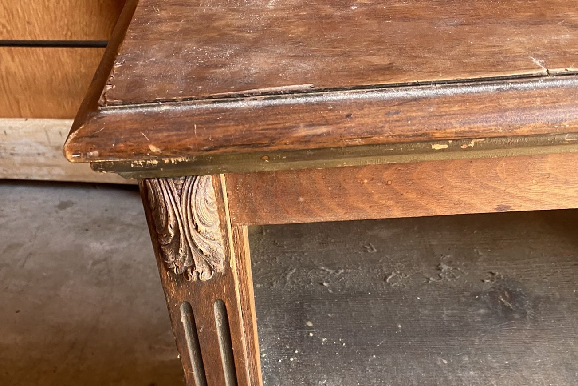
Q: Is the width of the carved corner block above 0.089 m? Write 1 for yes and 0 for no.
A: 0
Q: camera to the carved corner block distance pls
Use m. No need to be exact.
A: 0.88 m
